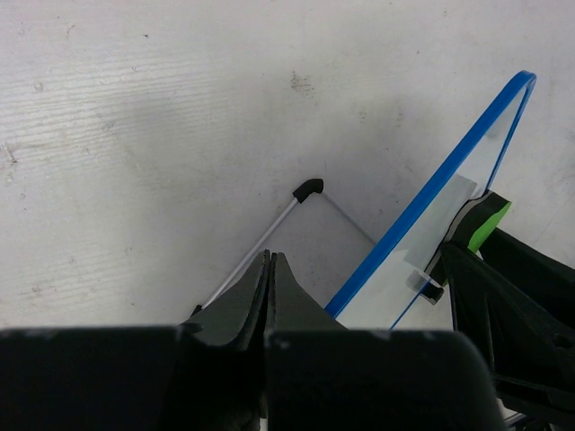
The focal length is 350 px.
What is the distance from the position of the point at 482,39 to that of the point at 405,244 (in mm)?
243

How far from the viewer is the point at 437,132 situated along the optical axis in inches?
12.30

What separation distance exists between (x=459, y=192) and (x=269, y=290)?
0.14 m

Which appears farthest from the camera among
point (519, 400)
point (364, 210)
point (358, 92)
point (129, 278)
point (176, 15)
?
point (364, 210)

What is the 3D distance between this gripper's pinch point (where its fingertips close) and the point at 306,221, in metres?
0.14

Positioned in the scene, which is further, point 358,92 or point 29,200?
point 358,92

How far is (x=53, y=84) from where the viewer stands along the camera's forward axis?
208 mm

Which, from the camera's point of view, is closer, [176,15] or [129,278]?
[176,15]

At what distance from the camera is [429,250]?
0.726 feet

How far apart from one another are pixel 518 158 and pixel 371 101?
185mm

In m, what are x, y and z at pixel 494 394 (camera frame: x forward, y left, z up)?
(0.030, -0.018, -0.015)

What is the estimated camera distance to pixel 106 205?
234 millimetres

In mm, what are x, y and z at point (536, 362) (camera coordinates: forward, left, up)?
(191, -137, -78)

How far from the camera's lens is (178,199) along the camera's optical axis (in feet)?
0.82

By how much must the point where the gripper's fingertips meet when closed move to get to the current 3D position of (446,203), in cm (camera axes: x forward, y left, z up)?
(3.7, -9.0, 2.6)

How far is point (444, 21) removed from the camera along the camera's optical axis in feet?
0.94

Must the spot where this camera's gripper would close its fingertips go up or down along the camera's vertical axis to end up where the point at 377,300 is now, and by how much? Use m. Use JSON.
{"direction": "down", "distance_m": 0.028}

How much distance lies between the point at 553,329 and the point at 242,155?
0.21 m

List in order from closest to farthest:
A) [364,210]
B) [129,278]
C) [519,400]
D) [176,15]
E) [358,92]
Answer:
[519,400]
[176,15]
[129,278]
[358,92]
[364,210]

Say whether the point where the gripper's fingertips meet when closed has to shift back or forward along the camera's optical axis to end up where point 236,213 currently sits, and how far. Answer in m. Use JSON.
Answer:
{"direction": "forward", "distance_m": 0.116}

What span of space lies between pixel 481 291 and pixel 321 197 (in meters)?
0.13

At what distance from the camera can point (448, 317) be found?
37.5cm

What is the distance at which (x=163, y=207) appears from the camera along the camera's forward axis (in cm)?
24.6

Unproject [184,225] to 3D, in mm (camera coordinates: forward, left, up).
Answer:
(255, 73, -4)

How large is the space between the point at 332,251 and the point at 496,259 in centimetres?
12.2

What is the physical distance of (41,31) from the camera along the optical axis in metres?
0.20

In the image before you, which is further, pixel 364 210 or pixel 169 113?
pixel 364 210
